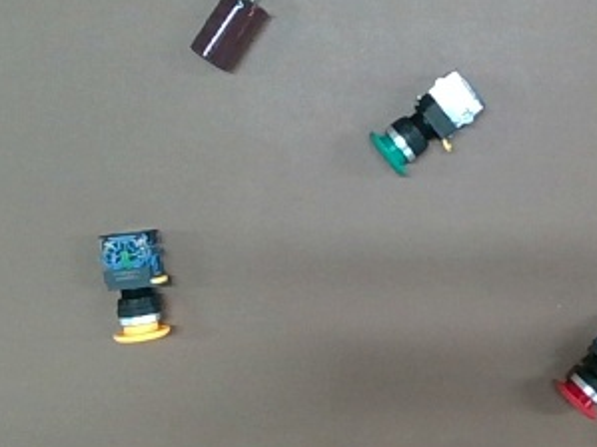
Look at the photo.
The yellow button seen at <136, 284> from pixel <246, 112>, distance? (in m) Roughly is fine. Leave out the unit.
0.14
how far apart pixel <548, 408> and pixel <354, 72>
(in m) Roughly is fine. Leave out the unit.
0.29
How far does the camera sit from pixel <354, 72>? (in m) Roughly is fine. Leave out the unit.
0.56
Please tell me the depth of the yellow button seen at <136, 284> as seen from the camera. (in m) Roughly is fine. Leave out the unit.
0.57
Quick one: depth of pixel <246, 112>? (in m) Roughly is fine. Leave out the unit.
0.57
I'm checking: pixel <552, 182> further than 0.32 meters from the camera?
Yes.
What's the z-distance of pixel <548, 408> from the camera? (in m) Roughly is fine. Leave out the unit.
0.56
